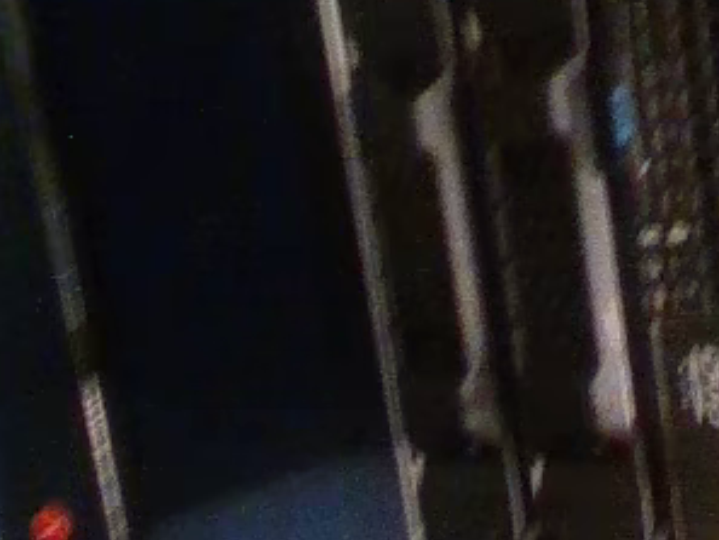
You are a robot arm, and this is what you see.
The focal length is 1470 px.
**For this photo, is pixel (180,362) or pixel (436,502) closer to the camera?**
pixel (436,502)

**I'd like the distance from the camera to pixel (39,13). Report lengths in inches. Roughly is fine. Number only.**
14

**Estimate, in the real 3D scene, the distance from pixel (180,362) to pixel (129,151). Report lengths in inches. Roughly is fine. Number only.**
2

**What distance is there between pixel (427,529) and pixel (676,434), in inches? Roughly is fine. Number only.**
2

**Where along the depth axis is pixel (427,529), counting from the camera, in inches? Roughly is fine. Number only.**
11

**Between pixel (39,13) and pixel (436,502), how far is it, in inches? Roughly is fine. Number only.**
6

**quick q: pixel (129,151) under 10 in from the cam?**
No.

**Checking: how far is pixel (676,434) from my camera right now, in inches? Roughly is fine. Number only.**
10

